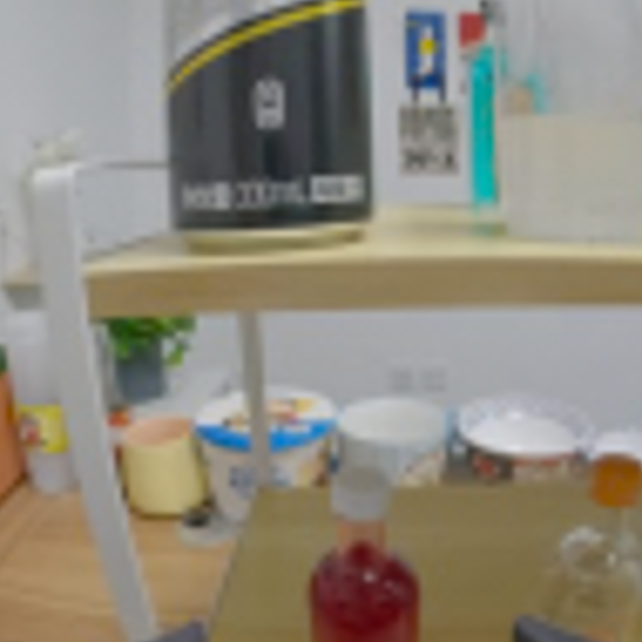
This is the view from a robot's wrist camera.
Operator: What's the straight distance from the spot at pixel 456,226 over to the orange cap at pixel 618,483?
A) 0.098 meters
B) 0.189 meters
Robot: A) 0.098 meters
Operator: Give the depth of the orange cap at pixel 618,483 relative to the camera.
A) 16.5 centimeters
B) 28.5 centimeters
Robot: A) 16.5 centimeters
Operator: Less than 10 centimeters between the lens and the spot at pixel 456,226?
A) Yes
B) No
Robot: B) No
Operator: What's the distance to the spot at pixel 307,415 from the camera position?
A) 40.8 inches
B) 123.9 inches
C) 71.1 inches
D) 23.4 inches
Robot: D) 23.4 inches
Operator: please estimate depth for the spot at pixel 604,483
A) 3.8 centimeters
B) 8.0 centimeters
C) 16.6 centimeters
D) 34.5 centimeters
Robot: C) 16.6 centimeters
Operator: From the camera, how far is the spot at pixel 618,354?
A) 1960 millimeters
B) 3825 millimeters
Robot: A) 1960 millimeters
